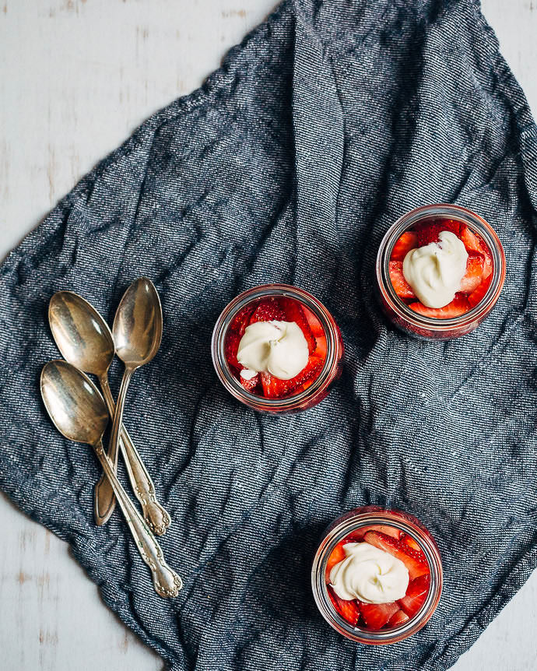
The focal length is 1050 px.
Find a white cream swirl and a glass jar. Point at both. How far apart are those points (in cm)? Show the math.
White cream swirl: pixel (369, 574), depth ≈ 60.7 cm
Glass jar: pixel (353, 526), depth ≈ 63.3 cm
Gap in the image plane ≈ 2.4 cm
Depth gap = 63.3 - 60.7 = 2.6 cm
Straight-line distance = √(gap in the image plane² + depth gap²) = √(2.4² + 2.6²) = 3.5 cm
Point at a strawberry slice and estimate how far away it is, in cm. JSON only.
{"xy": [399, 553], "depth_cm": 62.6}
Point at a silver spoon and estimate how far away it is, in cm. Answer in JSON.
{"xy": [132, 352], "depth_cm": 67.4}
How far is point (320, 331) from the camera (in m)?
0.638
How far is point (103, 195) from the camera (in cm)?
68.9
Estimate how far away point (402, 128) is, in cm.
67.9
